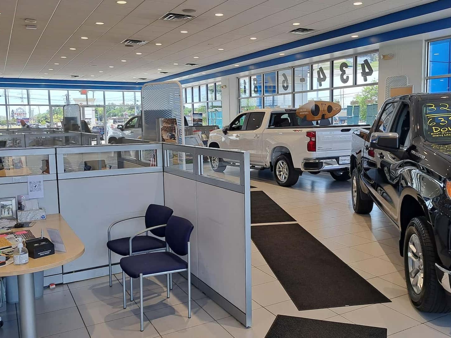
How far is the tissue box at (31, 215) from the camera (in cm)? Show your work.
Opposite edges: (17, 217), (46, 213)
True size ~ 25.4 cm
Size in pixels = sqrt((46 - 17)**2 + (217 - 213)**2) = 29 px
Focal length ~ 420 px
Depth = focal length * true size / size in pixels = 420 * 25.4 / 29 = 367.9 cm
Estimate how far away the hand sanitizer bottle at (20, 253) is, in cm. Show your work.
Opposite edges: (19, 237), (21, 265)
True size ~ 16.8 cm
Size in pixels = sqrt((21 - 19)**2 + (265 - 237)**2) = 28 px
Depth = focal length * true size / size in pixels = 420 * 16.8 / 28 = 252.0 cm
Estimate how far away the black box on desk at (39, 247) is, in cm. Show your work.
Opposite edges: (27, 250), (53, 243)
True size ~ 17.1 cm
Size in pixels = sqrt((53 - 27)**2 + (250 - 243)**2) = 27 px
Depth = focal length * true size / size in pixels = 420 * 17.1 / 27 = 266.0 cm
